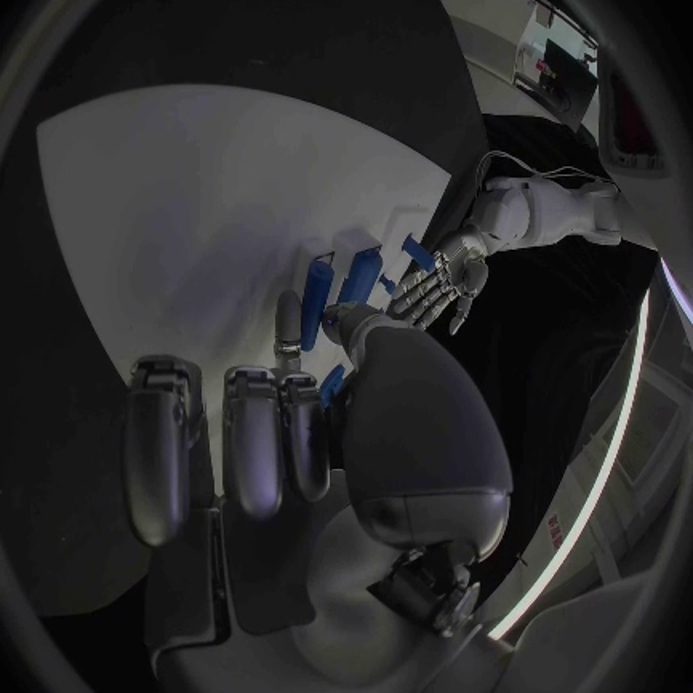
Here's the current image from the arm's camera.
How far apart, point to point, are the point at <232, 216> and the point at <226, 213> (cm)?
0.4 centimeters
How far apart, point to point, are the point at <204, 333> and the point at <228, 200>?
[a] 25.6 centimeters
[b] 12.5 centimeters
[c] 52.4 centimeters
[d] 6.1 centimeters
d
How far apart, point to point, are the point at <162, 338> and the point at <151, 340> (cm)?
0.6 centimeters
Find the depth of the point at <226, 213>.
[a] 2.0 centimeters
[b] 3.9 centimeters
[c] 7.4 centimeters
c
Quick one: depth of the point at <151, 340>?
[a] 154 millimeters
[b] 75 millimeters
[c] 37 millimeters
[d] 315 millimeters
b
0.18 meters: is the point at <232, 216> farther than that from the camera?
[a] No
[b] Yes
a
